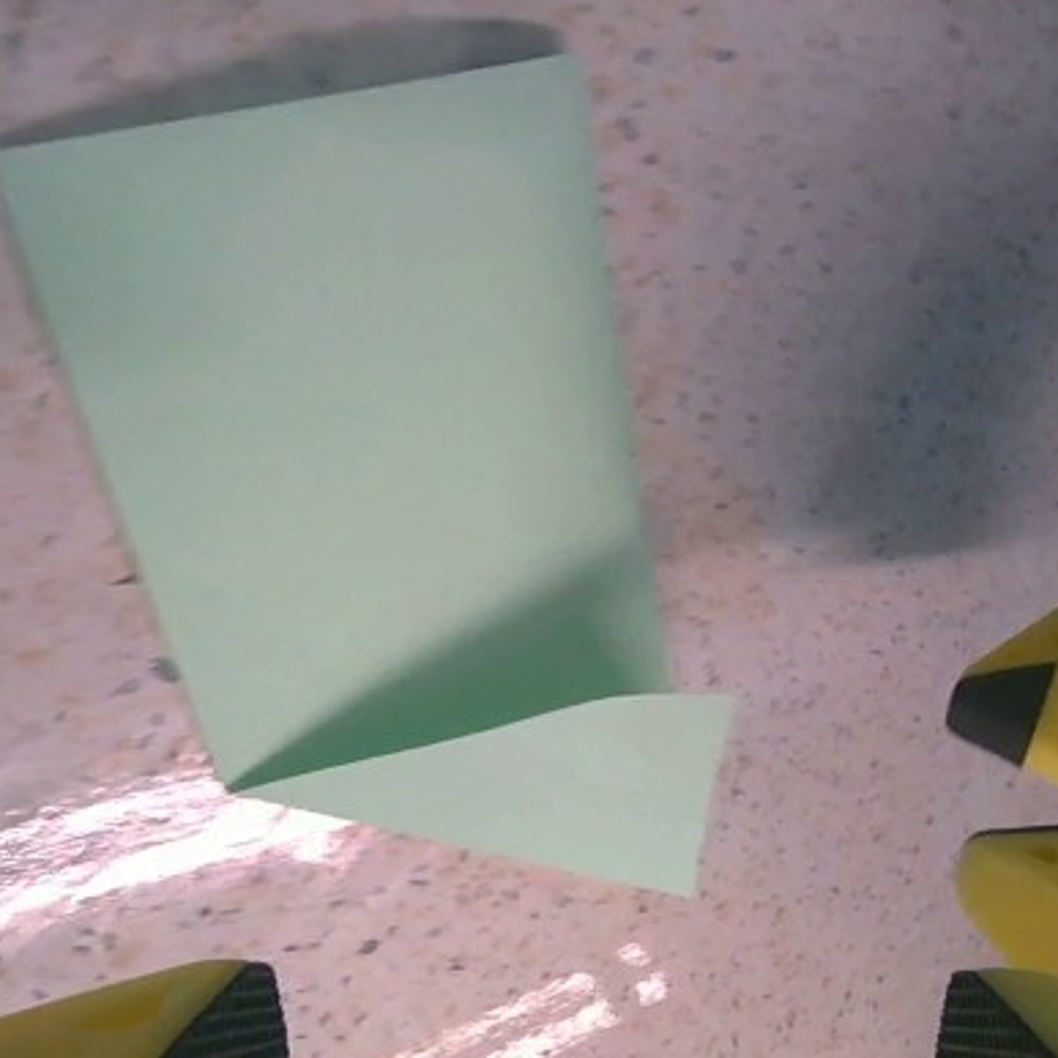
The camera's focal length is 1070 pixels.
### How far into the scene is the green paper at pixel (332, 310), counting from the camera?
0.167 metres

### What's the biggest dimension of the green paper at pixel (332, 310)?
0.135 metres

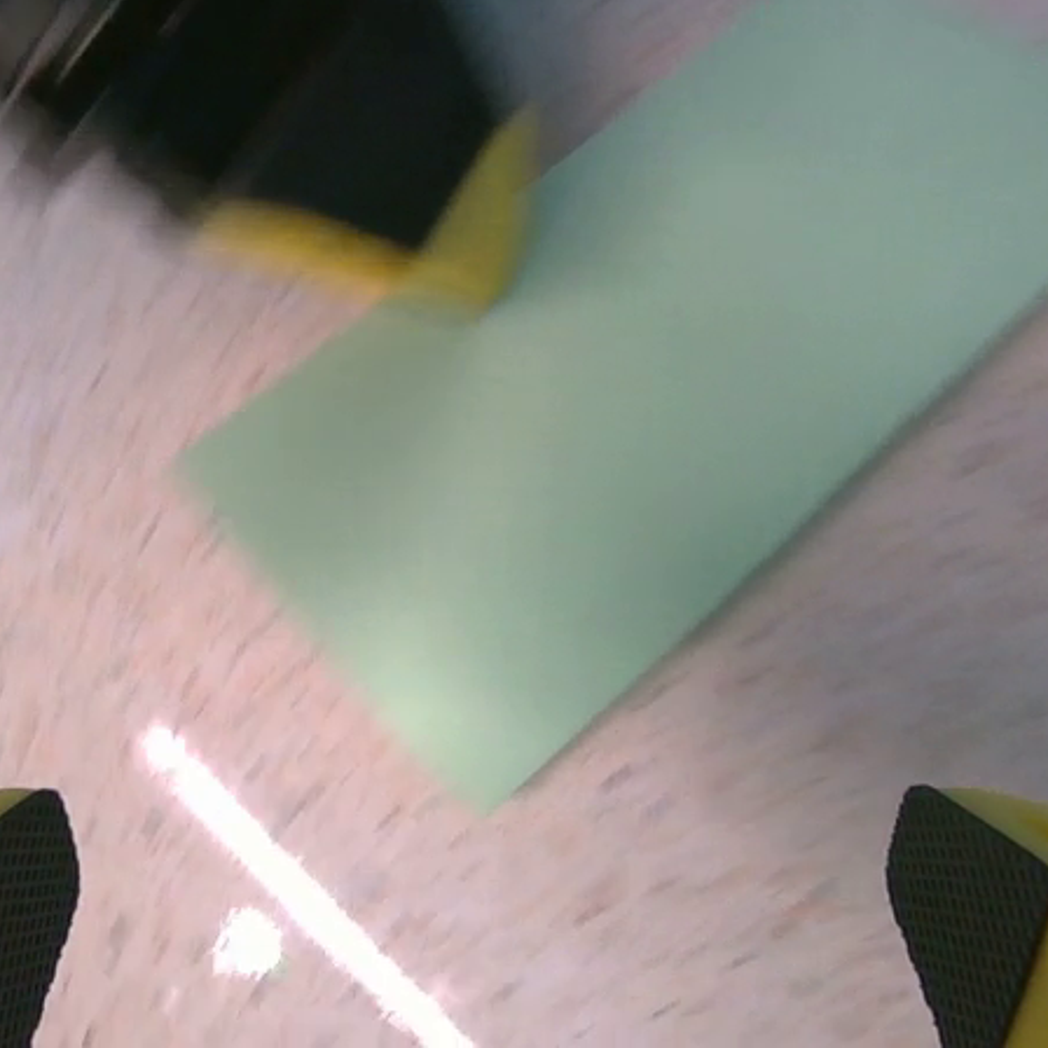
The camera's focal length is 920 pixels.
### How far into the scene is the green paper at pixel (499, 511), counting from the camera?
0.206 metres

